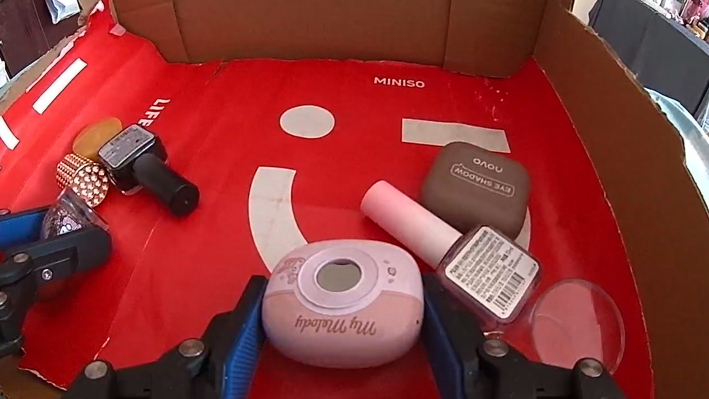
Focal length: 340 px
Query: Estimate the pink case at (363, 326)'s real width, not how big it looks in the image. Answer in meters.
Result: My estimate is 0.048 m.
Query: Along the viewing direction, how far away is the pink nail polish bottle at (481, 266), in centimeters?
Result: Roughly 11.1 cm from the viewpoint.
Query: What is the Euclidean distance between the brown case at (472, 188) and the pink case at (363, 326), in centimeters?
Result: Best guess: 8.0 cm.
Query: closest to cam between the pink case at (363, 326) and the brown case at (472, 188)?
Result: The pink case is closest.
